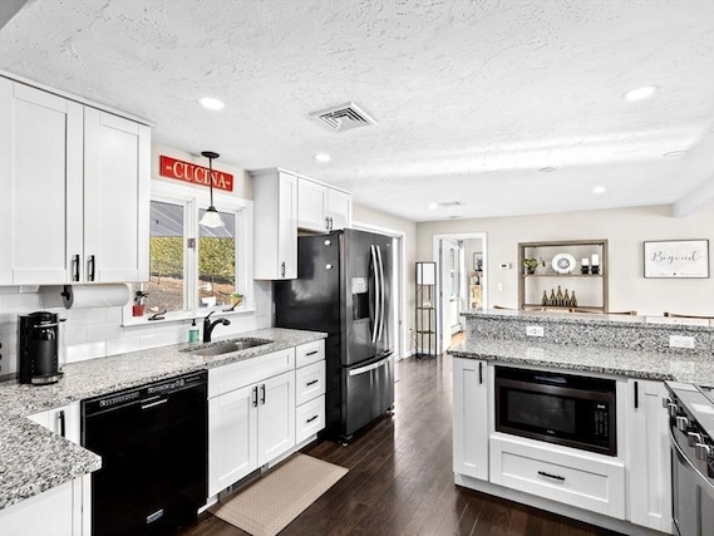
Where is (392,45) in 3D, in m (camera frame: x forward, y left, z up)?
(1.61, -0.14, 0.92)

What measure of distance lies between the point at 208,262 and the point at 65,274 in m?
1.27

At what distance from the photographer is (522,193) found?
14.9ft

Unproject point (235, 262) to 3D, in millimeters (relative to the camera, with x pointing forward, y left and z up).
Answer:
(3502, 1091, 45)

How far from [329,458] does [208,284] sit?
1.70 metres

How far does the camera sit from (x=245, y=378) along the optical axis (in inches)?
102

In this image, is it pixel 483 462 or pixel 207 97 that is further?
pixel 483 462

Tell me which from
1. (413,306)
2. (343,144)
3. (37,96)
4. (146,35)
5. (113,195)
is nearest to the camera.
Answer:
(146,35)

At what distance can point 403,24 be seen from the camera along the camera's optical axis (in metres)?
1.47

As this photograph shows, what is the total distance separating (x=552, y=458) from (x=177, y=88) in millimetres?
2891

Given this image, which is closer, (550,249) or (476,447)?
(476,447)

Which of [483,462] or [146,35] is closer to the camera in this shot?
[146,35]

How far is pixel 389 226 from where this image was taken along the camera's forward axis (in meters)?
5.93

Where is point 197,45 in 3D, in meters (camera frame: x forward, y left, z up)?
(1.60, 0.65, 0.91)

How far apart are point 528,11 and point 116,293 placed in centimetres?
250

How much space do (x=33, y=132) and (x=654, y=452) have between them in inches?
139

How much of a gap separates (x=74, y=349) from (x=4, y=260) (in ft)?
2.38

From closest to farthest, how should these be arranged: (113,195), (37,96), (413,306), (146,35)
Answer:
(146,35)
(37,96)
(113,195)
(413,306)

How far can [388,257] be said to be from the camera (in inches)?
156

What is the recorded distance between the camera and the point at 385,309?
384cm

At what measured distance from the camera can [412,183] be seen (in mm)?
4019

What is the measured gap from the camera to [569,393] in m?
2.23

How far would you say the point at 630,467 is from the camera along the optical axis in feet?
6.82
